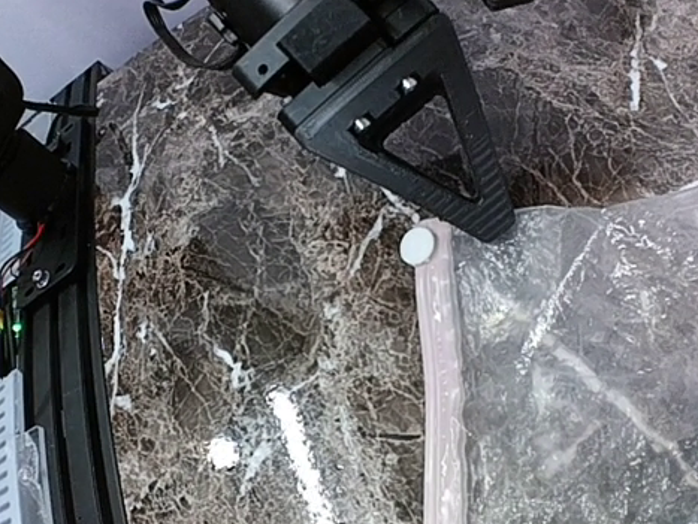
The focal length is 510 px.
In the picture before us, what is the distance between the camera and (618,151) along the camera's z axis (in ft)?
0.711

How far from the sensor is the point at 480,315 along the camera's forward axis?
205mm

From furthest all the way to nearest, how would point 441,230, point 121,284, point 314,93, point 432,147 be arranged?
point 121,284, point 432,147, point 441,230, point 314,93

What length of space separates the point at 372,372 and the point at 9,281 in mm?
310

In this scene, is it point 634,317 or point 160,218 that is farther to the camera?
point 160,218

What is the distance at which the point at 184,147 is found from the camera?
0.341m

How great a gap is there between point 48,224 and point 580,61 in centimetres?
38.3

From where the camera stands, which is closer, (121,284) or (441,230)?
(441,230)

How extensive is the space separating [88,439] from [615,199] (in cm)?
29.5

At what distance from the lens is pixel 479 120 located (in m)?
0.167

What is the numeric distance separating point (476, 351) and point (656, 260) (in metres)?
0.086

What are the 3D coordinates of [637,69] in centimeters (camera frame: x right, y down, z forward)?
(15.6, -10.5, 23.4)

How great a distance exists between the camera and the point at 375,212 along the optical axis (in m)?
0.250

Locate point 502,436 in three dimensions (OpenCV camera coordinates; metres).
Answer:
(0.058, 0.065, 0.178)

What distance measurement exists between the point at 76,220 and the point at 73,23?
27.3 cm

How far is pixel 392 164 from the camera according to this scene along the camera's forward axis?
174 millimetres

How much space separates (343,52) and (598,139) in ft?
0.457

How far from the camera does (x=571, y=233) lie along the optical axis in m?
0.207

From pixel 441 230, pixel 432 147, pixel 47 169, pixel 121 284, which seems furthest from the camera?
pixel 47 169

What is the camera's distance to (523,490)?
0.166 meters

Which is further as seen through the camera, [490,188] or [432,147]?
[432,147]

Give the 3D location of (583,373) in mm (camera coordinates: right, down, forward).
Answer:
(90, 42, 178)

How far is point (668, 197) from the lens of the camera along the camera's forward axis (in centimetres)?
19.7
